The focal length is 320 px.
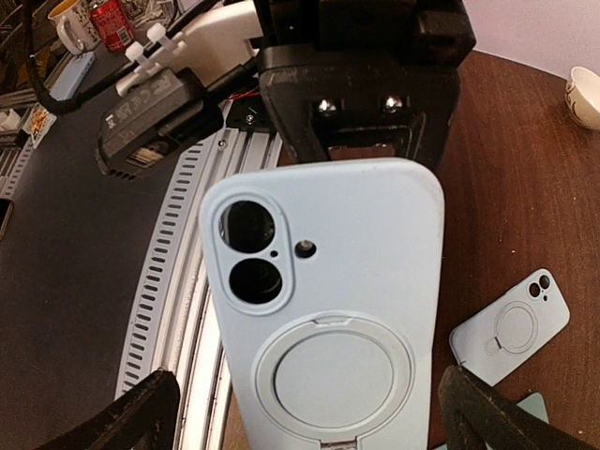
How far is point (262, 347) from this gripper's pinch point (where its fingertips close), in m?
0.022

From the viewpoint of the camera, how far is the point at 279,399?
0.333 ft

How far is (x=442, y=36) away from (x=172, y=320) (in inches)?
12.98

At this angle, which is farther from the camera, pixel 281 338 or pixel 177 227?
pixel 177 227

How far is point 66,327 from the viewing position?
0.301 m

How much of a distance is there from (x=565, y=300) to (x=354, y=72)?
383mm

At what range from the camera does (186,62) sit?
10.5cm

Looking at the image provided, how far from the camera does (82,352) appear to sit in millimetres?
289

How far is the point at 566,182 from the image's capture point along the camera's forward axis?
0.343m

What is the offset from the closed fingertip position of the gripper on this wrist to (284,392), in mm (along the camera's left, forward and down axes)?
(9, 9, 5)

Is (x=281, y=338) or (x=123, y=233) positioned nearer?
(x=281, y=338)

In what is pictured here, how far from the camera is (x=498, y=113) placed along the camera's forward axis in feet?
1.278

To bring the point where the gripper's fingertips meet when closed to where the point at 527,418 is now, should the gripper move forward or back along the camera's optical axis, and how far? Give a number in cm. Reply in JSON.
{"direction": "back", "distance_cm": 3.7}

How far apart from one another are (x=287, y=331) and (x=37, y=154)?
0.577 meters

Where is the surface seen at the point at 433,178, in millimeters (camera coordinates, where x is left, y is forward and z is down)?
(-37, 86, -13)

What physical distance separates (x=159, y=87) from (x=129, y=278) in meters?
0.289

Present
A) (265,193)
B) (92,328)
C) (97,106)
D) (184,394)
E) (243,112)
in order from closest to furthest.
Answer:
(265,193), (184,394), (92,328), (243,112), (97,106)

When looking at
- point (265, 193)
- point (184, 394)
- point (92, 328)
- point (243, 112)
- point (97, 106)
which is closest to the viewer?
point (265, 193)

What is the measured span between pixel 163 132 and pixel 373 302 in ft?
0.314

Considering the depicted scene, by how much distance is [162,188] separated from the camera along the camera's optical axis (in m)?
0.364

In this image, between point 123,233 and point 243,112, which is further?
point 243,112

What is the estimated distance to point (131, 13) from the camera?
51.0 centimetres

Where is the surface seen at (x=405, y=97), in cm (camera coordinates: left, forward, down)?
(-3.1, 9.0, -3.9)

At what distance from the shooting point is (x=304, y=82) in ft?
0.291

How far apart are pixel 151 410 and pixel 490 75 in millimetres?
574

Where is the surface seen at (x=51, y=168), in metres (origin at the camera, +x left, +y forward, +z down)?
(0.406, 0.393, -0.087)

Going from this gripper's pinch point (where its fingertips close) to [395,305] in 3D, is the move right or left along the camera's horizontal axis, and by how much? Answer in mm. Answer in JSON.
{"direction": "right", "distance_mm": 27}
